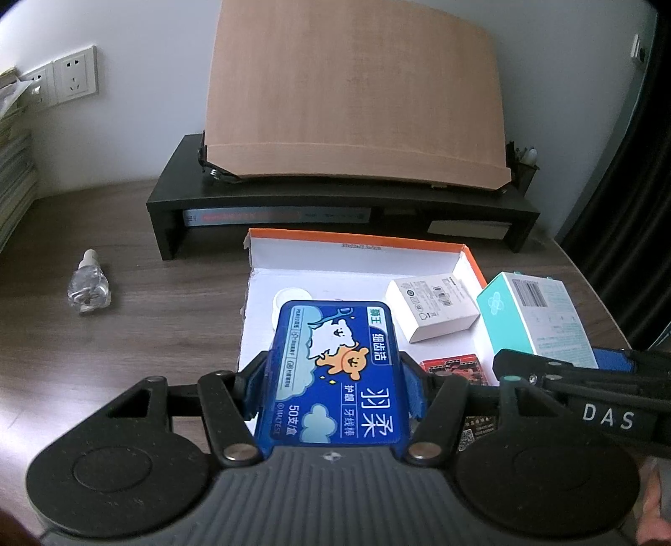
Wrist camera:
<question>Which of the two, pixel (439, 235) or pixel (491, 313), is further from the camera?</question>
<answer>pixel (439, 235)</answer>
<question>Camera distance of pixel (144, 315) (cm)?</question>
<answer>26.5 centimeters</answer>
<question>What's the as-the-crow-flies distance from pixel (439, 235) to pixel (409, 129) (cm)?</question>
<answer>15.2 centimeters</answer>
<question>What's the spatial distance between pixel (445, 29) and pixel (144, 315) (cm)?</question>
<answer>52.6 centimeters</answer>
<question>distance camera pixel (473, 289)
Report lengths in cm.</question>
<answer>30.4 centimeters</answer>
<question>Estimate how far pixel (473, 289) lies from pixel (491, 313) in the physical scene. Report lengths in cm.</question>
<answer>13.9 centimeters</answer>
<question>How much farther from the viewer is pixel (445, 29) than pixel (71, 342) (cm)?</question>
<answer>8.7 centimeters</answer>
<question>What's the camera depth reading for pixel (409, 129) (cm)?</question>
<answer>33.8 centimeters</answer>
